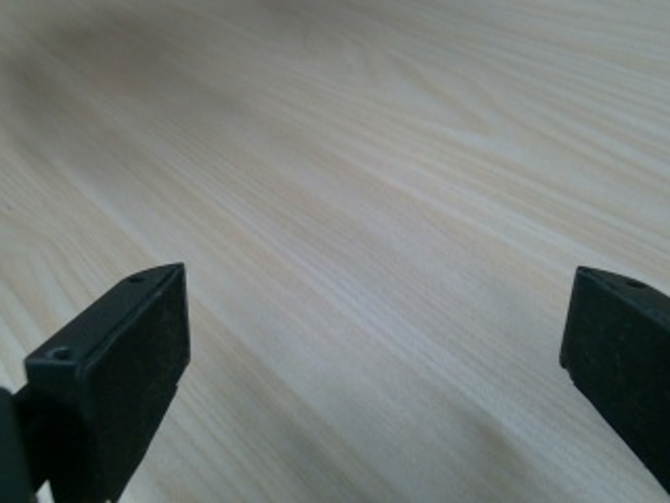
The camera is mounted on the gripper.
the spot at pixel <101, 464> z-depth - 6cm
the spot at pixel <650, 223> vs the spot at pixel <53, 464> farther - the spot at pixel <650, 223>
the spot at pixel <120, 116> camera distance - 21cm
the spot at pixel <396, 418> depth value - 12cm
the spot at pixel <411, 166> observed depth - 18cm
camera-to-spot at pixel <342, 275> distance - 15cm
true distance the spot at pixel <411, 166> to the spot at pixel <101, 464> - 15cm
